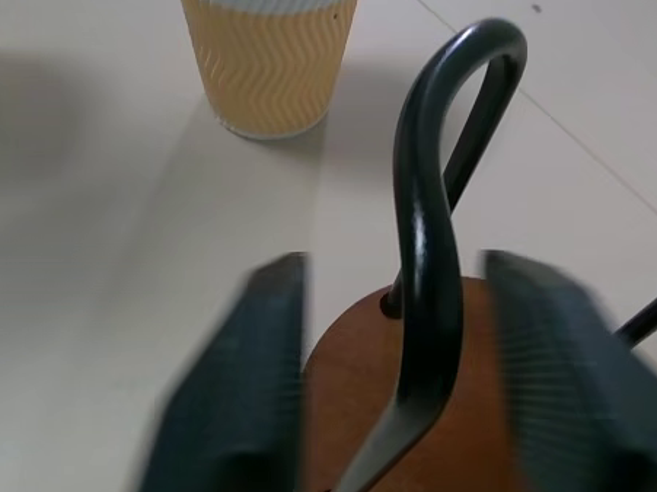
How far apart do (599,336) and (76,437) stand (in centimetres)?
15.4

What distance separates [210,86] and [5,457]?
0.145 meters

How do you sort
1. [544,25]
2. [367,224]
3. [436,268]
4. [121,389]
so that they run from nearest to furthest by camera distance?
[436,268]
[121,389]
[367,224]
[544,25]

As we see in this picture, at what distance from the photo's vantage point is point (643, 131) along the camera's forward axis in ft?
0.889

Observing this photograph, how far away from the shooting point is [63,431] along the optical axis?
0.172 m

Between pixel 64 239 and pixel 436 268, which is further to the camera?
pixel 64 239

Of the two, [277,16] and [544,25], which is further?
[544,25]

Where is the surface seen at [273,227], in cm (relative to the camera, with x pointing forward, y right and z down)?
(22.1, -2.1, -0.7)

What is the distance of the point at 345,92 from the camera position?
26.4cm

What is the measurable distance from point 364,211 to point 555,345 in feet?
0.534

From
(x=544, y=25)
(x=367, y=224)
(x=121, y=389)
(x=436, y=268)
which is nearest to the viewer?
(x=436, y=268)

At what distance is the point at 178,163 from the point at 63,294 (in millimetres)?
68

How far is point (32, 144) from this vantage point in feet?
0.749

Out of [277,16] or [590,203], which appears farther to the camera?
[590,203]

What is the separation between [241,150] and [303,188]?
0.104 feet

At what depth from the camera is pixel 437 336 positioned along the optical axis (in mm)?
71

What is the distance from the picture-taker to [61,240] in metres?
0.207

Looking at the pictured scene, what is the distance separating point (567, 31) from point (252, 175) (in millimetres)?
198

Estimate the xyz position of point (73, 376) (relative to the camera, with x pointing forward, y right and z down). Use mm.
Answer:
(182, -78, 40)

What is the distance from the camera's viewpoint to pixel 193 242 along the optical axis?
21.3 cm

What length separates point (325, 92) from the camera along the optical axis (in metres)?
0.235

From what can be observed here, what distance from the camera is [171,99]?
25.0cm

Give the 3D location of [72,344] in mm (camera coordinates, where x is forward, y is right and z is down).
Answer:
(187, -81, 31)
